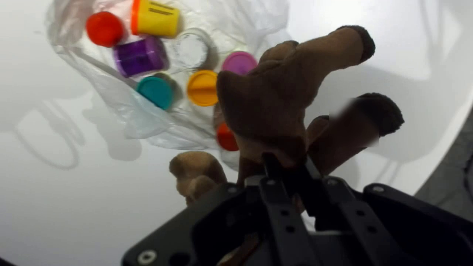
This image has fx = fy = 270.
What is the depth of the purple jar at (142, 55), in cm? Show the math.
Actual span ≈ 6.7 cm
Edges: (115, 61), (164, 51)
Span in pixels = √((164 − 115)² + (61 − 51)²) = 50 px
Distance = focal length × actual span ÷ span in pixels = 270 × 6.7 ÷ 50 = 36.2 cm
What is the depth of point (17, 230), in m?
0.529
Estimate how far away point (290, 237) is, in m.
0.084
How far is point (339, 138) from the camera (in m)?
0.156
